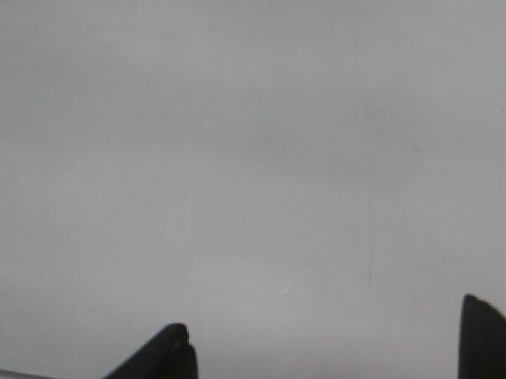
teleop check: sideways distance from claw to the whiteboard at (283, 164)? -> 2.6 centimetres to the left.
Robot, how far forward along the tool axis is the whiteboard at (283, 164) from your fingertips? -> 22.8 centimetres.
